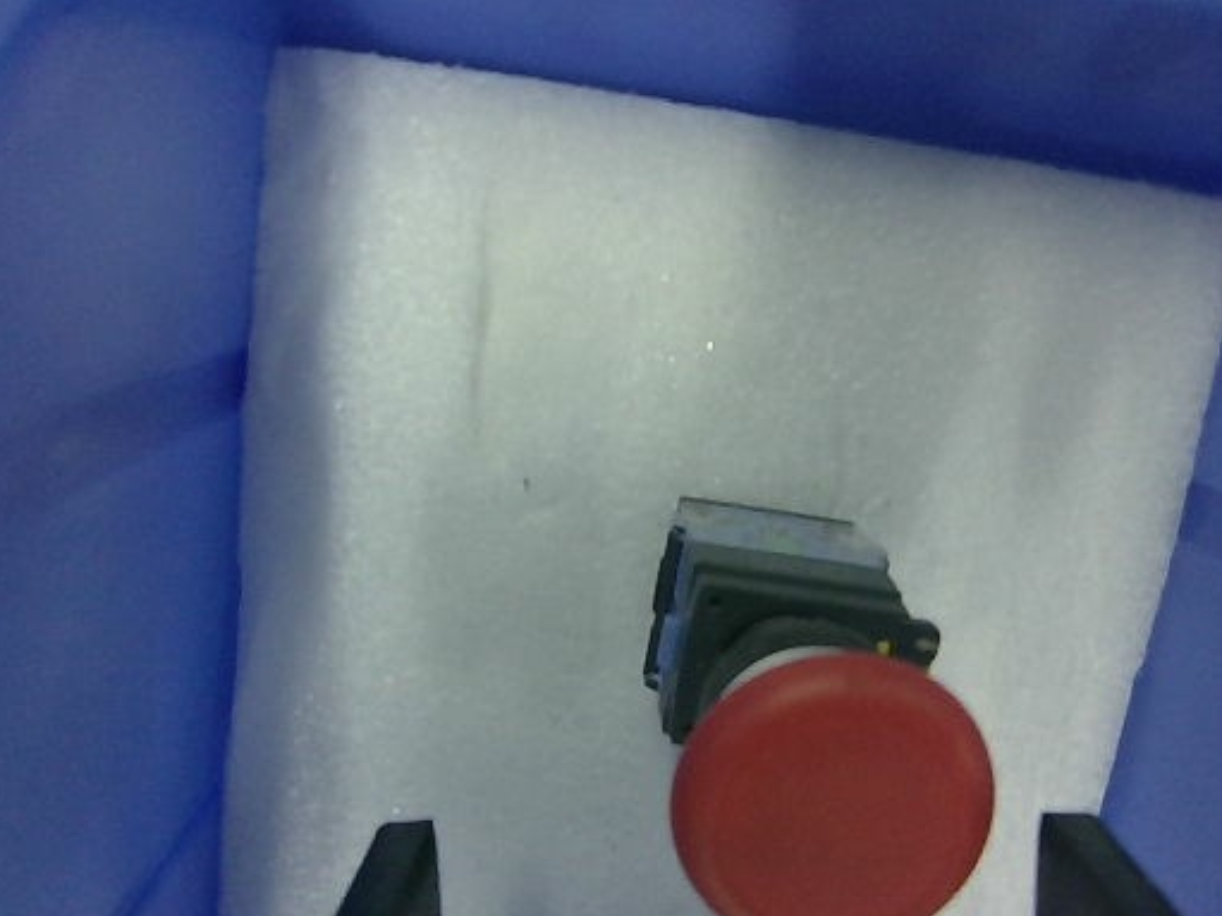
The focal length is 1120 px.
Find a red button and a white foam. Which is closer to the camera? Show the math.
Red button: pixel (833, 792), depth ≈ 12.8 cm
White foam: pixel (555, 312), depth ≈ 20.1 cm
Depths: 12.8 < 20.1
Closer to the camera: red button
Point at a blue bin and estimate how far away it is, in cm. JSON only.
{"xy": [72, 68], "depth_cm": 13.1}
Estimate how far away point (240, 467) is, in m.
0.204
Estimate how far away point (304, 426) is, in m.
0.204
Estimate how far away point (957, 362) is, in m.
0.208
